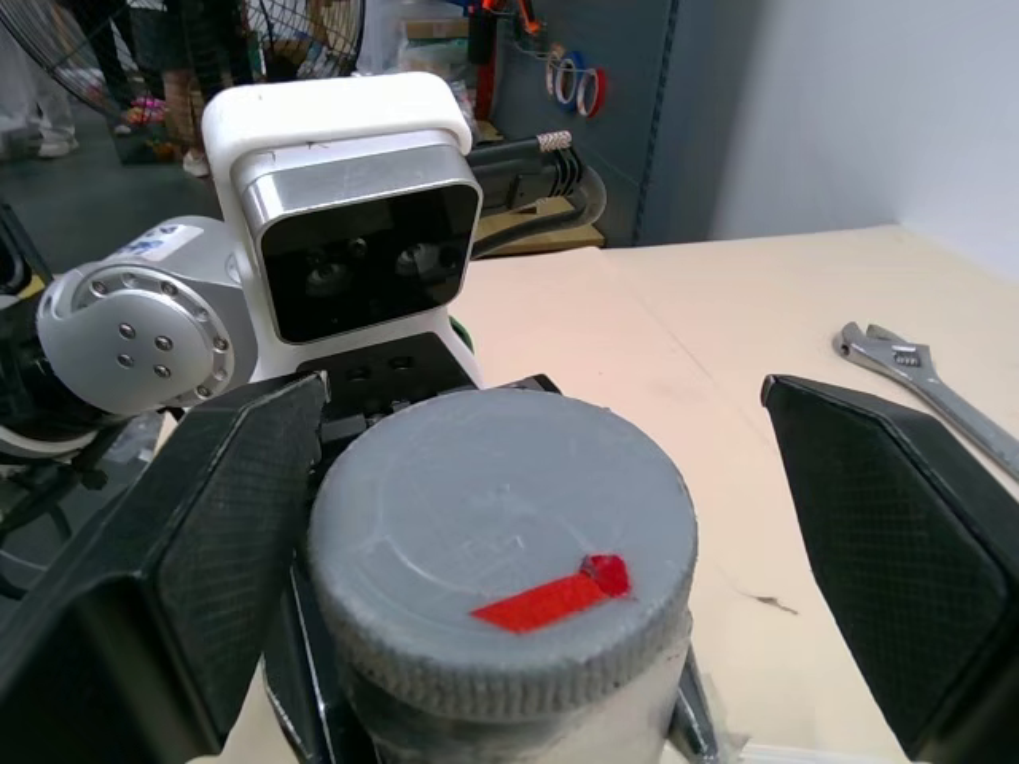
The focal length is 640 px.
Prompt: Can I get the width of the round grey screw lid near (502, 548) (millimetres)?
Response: roughly 44 millimetres

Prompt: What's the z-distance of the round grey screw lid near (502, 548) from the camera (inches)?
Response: roughly 2.8 inches

